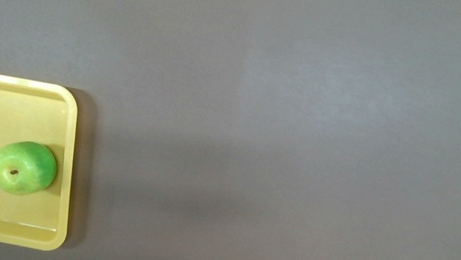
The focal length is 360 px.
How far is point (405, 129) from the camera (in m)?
0.521
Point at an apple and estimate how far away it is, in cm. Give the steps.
Pixel: (23, 165)
Edges: (19, 142), (29, 192)
Span in pixels = sqrt((29 - 19)^2 + (192 - 142)^2) = 51 px
Actual span ≈ 7.5 cm
Distance = focal length * actual span / span in pixels = 360 * 7.5 / 51 = 52.9 cm
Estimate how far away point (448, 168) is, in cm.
52.6
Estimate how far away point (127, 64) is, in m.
0.535
